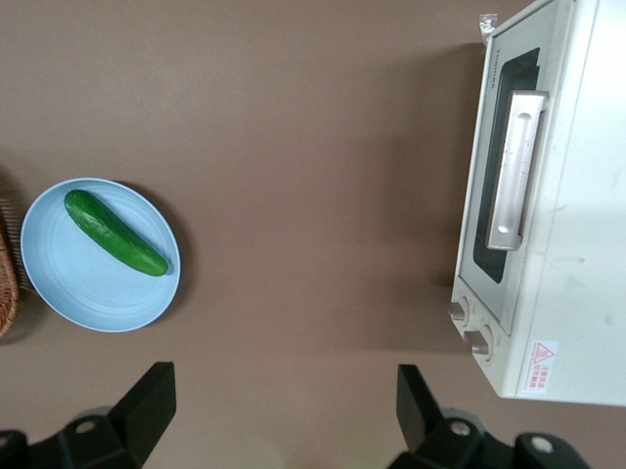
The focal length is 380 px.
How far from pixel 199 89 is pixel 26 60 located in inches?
9.02

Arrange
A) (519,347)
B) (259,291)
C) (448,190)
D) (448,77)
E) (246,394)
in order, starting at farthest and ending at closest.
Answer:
(246,394), (259,291), (448,190), (448,77), (519,347)

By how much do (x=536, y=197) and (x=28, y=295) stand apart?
0.691 m

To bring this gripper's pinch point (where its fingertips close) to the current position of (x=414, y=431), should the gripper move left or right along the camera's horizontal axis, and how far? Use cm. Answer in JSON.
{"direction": "right", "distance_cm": 3.9}

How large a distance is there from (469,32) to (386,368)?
0.484m

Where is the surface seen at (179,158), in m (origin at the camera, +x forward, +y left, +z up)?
(0.516, 0.189, 0.105)

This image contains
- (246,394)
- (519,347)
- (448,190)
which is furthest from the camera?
(246,394)

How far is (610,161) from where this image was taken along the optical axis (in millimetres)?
294

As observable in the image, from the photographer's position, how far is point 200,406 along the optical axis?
614 millimetres

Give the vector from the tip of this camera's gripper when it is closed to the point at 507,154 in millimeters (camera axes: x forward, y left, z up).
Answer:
(161, -170, 121)

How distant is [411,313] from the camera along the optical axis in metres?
0.561

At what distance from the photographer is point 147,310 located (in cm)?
56.0

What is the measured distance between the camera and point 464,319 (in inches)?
17.95

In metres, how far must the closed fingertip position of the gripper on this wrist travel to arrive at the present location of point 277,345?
0.446

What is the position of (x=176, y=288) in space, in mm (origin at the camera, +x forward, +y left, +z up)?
(542, 203, -77)

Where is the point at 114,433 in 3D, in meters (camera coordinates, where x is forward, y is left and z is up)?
(0.098, 0.053, -0.052)

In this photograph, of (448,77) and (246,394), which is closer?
(448,77)

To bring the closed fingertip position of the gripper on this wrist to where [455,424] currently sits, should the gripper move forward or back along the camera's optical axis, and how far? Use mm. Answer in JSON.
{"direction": "back", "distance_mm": 60}

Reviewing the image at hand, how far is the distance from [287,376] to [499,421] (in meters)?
0.350

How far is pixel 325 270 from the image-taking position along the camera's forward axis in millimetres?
549

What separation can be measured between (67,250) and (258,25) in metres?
0.417

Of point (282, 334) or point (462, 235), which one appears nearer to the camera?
point (462, 235)

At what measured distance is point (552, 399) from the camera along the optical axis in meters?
0.352

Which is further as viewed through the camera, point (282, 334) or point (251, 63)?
point (282, 334)

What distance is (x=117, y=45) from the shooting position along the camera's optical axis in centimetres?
48.2

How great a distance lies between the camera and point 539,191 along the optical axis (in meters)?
0.307

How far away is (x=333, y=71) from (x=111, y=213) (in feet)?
1.169
